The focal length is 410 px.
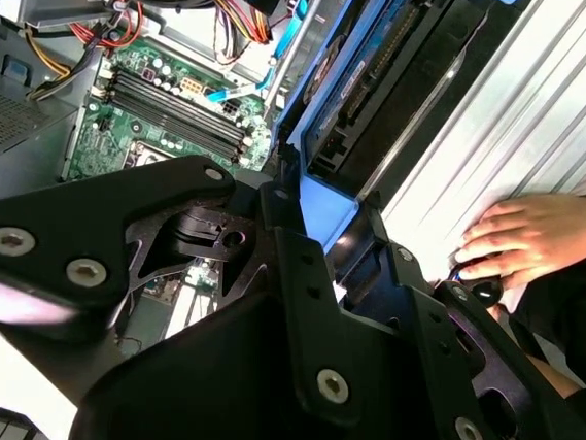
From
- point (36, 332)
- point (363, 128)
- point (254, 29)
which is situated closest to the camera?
point (36, 332)

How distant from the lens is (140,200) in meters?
0.086

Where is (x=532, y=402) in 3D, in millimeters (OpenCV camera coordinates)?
(54, 41, 89)

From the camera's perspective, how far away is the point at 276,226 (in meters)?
0.101

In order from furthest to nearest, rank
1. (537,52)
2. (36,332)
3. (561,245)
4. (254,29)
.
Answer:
(561,245)
(537,52)
(254,29)
(36,332)

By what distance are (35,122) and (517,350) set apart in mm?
397

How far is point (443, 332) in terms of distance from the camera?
8.9cm

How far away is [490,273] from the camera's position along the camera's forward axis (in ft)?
1.506

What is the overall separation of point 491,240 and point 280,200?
40.5 cm

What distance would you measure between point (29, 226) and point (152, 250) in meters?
0.035

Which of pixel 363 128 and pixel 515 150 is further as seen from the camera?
pixel 515 150

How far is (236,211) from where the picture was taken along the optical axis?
0.108 meters

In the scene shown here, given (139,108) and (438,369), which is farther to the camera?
(139,108)

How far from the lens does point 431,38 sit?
12.1cm

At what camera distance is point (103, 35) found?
0.345 meters

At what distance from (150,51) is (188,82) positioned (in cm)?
4.5

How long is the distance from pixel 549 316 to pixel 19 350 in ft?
2.997

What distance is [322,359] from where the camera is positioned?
2.70 inches

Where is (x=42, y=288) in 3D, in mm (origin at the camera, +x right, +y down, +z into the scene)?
(-37, 10, 61)

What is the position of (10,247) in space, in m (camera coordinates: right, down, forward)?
(-0.044, 0.004, 0.064)

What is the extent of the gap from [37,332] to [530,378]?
102mm

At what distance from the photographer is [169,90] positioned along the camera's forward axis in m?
0.386

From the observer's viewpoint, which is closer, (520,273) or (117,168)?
(117,168)
